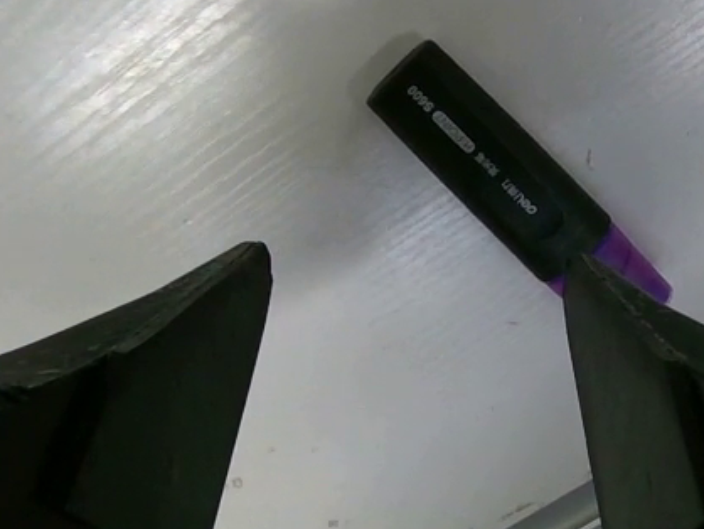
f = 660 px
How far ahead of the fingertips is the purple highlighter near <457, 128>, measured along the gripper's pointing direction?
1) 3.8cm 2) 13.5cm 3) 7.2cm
1

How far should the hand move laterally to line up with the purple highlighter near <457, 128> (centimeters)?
Right 1.0cm.

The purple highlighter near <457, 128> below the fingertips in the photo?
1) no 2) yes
1

